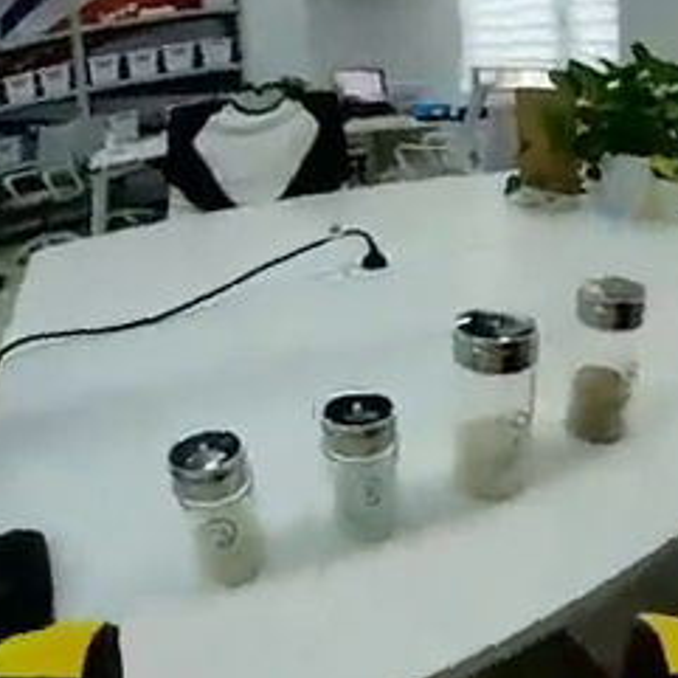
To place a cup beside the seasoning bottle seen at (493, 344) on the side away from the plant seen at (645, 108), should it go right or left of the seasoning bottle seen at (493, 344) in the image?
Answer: left
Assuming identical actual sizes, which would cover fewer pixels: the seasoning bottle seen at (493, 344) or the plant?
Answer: the plant
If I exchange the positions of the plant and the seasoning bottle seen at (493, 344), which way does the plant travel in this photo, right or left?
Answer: left
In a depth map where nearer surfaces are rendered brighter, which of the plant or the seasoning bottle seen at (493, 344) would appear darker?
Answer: the plant
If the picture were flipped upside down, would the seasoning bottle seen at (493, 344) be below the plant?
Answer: no
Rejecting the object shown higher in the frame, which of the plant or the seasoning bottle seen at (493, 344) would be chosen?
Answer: the seasoning bottle
